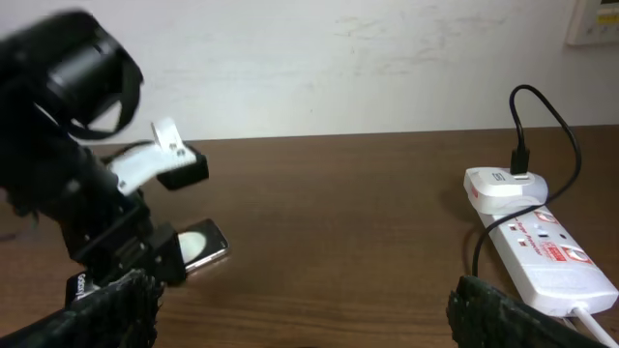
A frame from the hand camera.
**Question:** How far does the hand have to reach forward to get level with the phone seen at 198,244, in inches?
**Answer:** 8.9 in

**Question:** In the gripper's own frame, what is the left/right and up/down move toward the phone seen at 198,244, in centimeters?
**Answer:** left 12.8 cm, down 15.6 cm

